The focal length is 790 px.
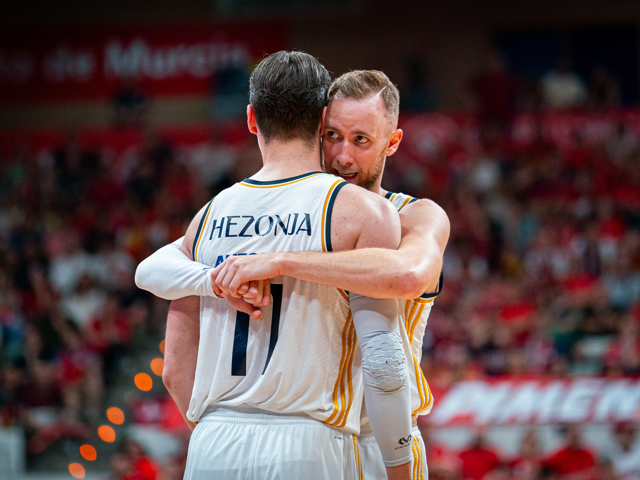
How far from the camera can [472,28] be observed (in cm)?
1843

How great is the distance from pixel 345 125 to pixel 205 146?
44.5 feet

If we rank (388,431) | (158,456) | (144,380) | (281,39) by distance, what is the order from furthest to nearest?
(281,39) → (144,380) → (158,456) → (388,431)

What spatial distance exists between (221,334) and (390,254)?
2.37 feet

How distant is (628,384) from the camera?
10305 mm

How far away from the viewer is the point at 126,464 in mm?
10061

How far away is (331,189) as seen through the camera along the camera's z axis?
9.45 ft

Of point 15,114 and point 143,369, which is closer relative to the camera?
point 143,369

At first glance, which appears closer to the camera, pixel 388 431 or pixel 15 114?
pixel 388 431

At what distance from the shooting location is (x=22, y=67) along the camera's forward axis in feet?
62.7

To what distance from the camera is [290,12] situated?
18199mm

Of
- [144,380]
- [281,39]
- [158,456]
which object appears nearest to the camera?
[158,456]

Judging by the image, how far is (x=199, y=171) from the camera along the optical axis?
16223 millimetres

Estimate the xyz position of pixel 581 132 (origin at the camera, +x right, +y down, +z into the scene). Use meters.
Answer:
(5.06, -2.09, 15.31)

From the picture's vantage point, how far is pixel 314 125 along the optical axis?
3.01m

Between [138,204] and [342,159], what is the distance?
1292 centimetres

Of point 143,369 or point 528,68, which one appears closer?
point 143,369

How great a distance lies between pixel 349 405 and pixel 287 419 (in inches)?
9.2

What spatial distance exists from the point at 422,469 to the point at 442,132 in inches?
518

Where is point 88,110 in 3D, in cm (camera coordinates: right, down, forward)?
(-555, -311, 1904)

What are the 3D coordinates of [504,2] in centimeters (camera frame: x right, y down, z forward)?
(429, -553, 1838)

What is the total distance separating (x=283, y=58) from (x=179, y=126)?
48.4 ft

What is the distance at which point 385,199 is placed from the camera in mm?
2961
